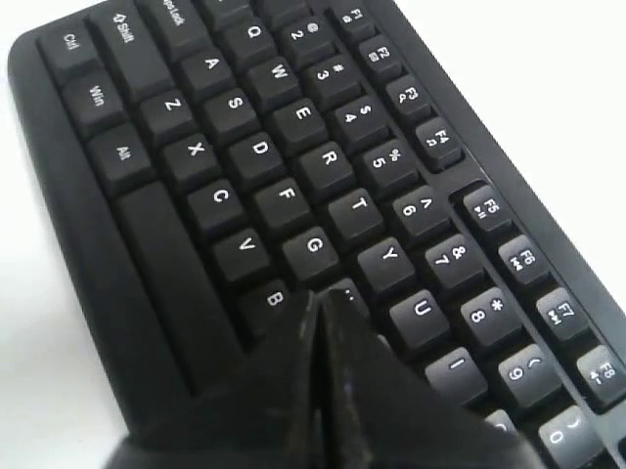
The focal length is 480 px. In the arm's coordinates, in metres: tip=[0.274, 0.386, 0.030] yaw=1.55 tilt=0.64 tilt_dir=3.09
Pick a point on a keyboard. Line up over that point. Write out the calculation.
Keyboard: pixel (238, 153)
Spot straight below the gripper: (314, 351)
Gap right in the picture ≈ -0.026 m
Gap up in the picture ≈ 0.062 m
Picture right, in the arm's axes = (cos(yaw), sin(yaw)) = (cos(1.55), sin(1.55)) = (0.021, 1.000)
Picture up, in the arm's axes = (-sin(yaw), cos(yaw)) = (-1.000, 0.021)
Move = gap right * picture right + gap up * picture up = -0.026 * (0.021, 1.000) + 0.062 * (-1.000, 0.021) = (-0.063, -0.025) m
Goal = tip + move = (0.274, 0.386) + (-0.063, -0.025) = (0.211, 0.361) m
Length of the move = sqrt((-0.063)^2 + (-0.025)^2) = 0.068 m
Lined up already (within 0.02 m)? 0.068 >= 0.02, so no
